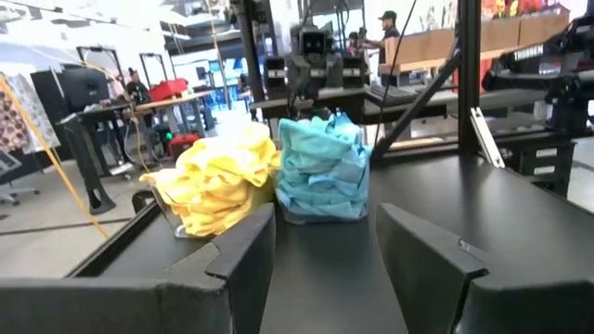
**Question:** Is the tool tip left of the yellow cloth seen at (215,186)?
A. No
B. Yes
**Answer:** A

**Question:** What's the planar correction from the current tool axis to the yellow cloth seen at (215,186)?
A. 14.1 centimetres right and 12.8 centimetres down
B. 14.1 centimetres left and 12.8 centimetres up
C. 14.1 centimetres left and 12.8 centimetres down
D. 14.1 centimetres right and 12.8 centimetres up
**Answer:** C

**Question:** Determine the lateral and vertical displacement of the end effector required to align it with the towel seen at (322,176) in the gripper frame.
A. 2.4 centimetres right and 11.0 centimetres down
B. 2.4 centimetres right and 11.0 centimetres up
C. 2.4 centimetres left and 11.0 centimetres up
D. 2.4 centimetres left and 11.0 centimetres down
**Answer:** A

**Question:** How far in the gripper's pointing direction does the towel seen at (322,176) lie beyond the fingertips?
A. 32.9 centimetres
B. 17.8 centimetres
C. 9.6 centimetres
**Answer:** A

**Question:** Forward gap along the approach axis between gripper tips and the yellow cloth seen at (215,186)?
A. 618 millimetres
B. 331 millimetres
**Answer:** B

